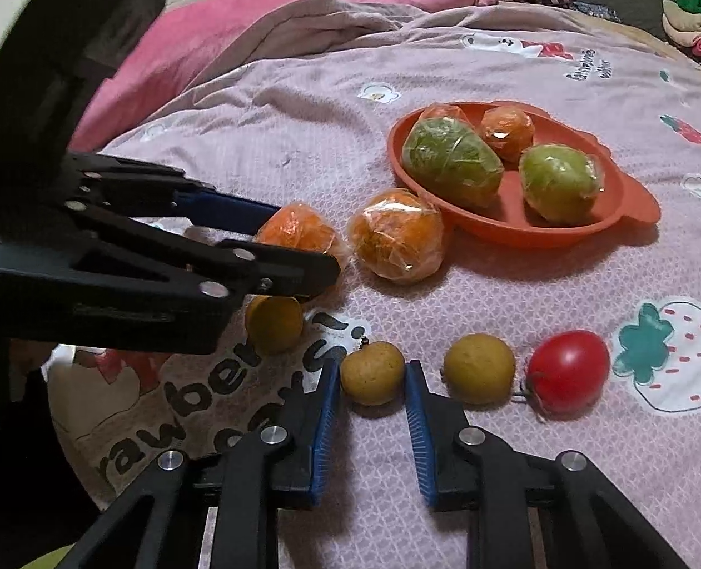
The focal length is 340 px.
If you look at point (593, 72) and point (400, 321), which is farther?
point (593, 72)

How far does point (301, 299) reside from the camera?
0.155 metres

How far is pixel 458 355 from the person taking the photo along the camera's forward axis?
0.113 m

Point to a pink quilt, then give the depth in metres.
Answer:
(242, 26), 0.348 metres

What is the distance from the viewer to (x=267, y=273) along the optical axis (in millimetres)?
114

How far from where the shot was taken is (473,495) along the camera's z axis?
0.059m

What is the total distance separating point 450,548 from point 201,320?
9.8 cm

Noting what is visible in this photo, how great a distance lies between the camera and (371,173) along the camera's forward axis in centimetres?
19.1

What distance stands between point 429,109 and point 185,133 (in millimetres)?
270

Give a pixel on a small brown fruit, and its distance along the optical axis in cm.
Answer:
(373,372), 11.1 cm

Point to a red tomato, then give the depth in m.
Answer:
[567,371], 0.095 m

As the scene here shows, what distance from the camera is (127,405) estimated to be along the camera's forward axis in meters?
0.132

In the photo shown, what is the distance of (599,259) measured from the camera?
4.91 inches

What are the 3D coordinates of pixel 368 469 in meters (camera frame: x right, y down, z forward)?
(0.005, 0.063, 0.104)

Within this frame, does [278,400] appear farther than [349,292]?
No

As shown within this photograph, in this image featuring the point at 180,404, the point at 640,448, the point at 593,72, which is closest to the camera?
the point at 640,448

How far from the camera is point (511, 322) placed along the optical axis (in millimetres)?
125

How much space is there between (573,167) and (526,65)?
0.262 m

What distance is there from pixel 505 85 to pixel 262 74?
265 millimetres

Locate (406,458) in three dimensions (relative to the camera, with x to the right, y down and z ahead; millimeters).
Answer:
(18, 59, 104)
